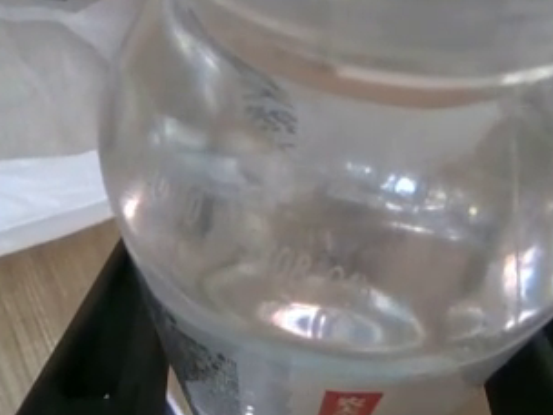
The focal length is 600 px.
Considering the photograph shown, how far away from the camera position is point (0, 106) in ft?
0.860

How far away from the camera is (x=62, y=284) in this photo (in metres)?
0.251

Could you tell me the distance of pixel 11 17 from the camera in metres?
0.291

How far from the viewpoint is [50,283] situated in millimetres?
247

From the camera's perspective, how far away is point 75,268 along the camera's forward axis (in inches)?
10.20

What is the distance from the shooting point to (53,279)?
0.818ft

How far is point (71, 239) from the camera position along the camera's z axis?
26.5 centimetres
